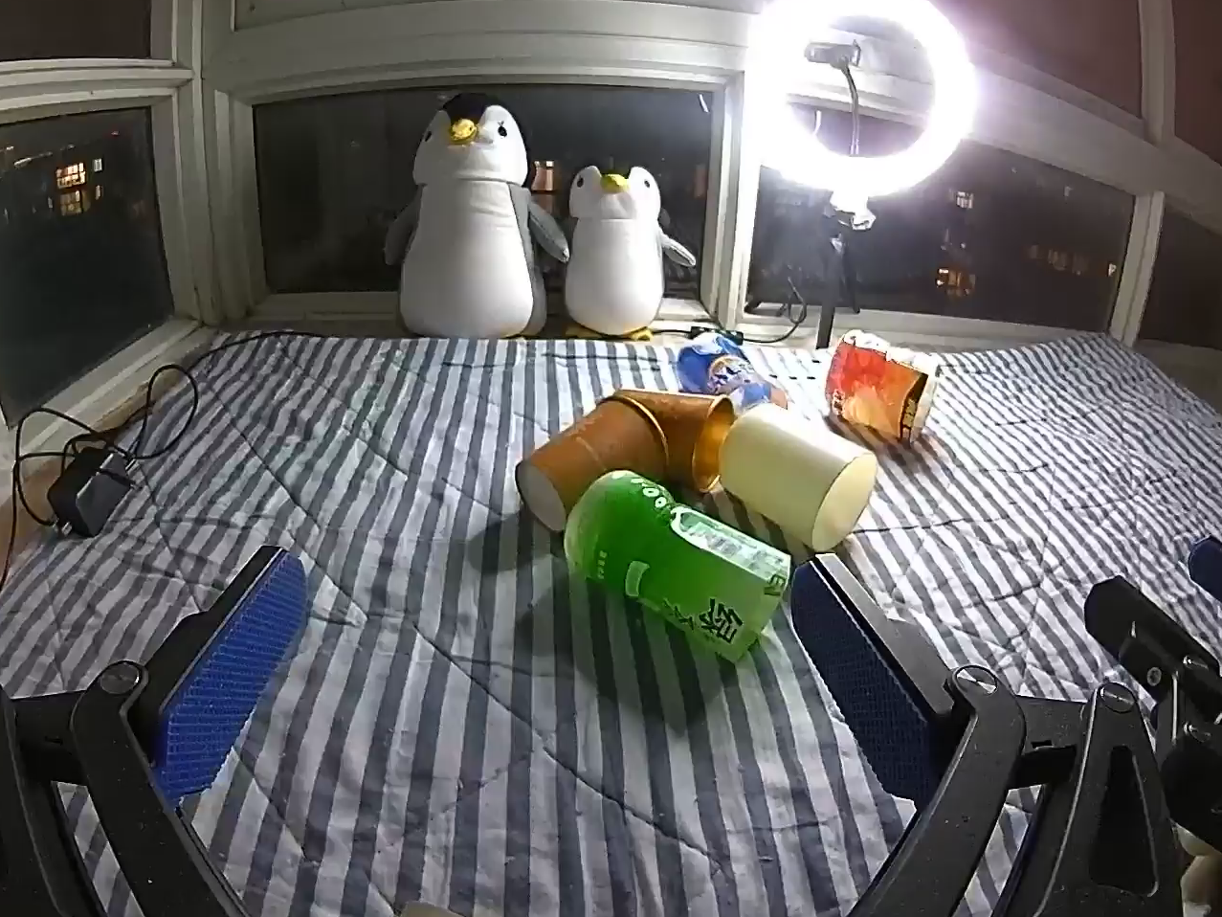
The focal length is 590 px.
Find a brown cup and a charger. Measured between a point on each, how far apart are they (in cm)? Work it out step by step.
Brown cup: at (612, 436), depth ≈ 38.1 cm
Charger: at (92, 487), depth ≈ 34.3 cm
Offset in the image plane ≈ 39.2 cm
Depth offset = 38.1 − 34.3 = 3.8 cm
Straight-line distance = √(offset in the image plane² + depth offset²) = √(39.2² + 3.8²) = 39.4 cm
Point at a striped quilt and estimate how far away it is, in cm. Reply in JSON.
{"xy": [485, 738], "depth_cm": 23.6}
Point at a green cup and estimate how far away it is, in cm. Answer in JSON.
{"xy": [719, 583], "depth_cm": 26.7}
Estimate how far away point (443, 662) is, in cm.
27.8
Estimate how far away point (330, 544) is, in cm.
35.7
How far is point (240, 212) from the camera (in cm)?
74.0
